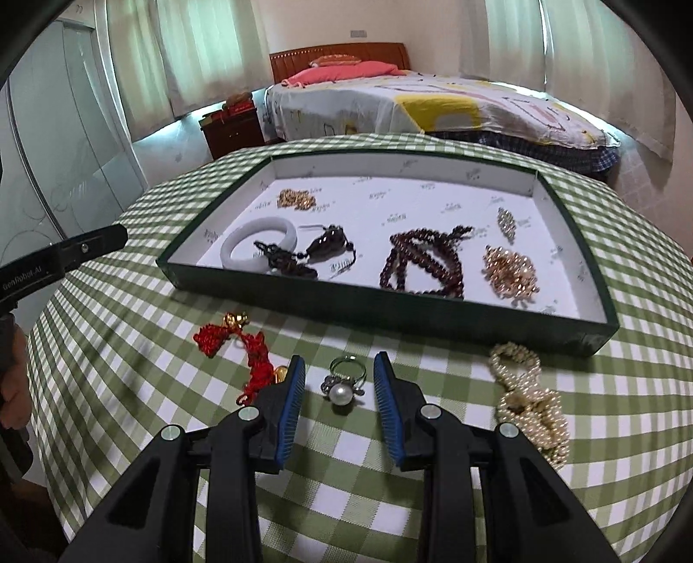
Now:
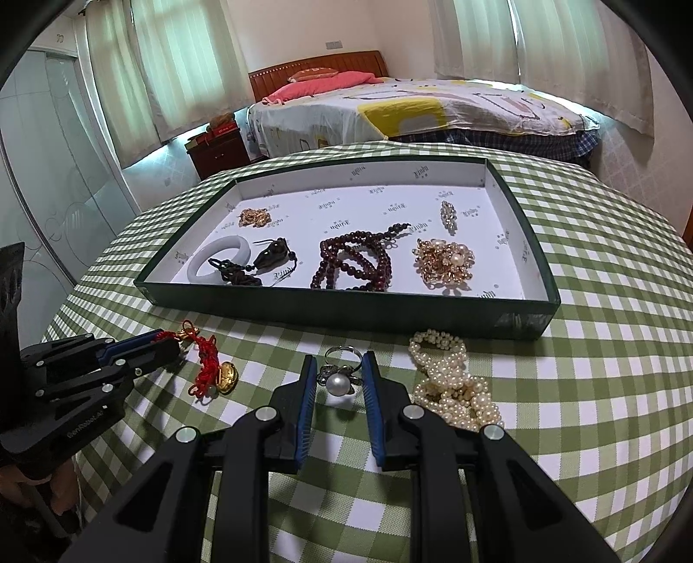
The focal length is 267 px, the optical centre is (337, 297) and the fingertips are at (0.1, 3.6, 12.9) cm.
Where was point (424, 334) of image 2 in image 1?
[504, 346]
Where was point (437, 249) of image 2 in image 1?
[507, 259]
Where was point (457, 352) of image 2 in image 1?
[534, 366]
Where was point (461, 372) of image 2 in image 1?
[538, 386]
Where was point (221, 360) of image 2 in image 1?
[275, 363]
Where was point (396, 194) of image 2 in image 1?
[449, 193]
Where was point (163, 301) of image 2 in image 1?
[190, 285]
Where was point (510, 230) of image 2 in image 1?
[563, 247]
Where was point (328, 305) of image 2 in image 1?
[403, 308]
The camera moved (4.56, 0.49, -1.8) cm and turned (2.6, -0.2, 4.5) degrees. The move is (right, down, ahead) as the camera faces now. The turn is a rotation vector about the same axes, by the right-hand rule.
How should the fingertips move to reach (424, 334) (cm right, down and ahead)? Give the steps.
In image 1: (504, 346)
Lens distortion: too large to triangulate
Depth: about 13.9 cm
Right of the camera: about 4.7 cm
Down from the camera: about 2.0 cm
Offset = (right, down, depth) - fingertips = (4.7, 2.0, 13.9) - (0.1, 3.6, 12.9) = (4.6, -1.6, 1.0) cm
Is that point where the fingertips would close? maybe
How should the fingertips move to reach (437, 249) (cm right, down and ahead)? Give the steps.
In image 1: (507, 259)
Lens distortion: too large to triangulate
Depth: about 17.3 cm
Right of the camera: about 6.9 cm
Down from the camera: about -3.4 cm
Offset = (right, down, depth) - fingertips = (6.9, -3.4, 17.3) - (0.1, 3.6, 12.9) = (6.8, -7.0, 4.4) cm
Is that point where the fingertips would close? no
